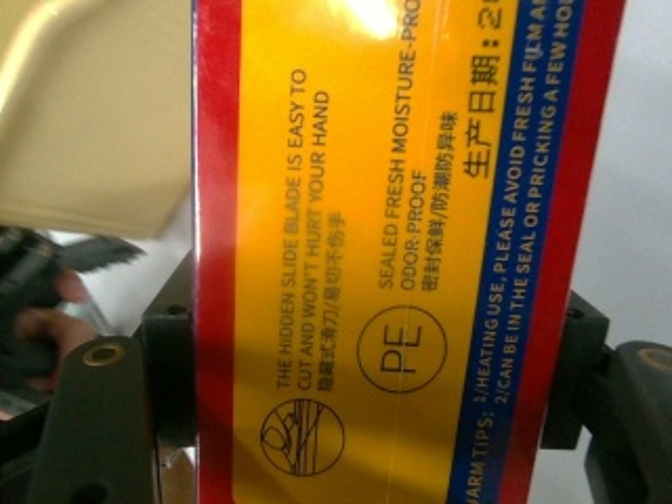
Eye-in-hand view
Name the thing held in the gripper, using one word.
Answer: Box
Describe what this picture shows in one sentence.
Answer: A gripper's black jaws hold a yellow, red and blue box of sealed fresh film printed in English and Chinese, with a hand near a dark object in the background at left.
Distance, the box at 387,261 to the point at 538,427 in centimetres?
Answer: 3.7
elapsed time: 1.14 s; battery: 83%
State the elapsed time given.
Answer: 1.14 s
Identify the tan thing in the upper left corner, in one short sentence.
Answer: It is a smooth tan object with a rounded edge, but exactly what it is isn't clear.
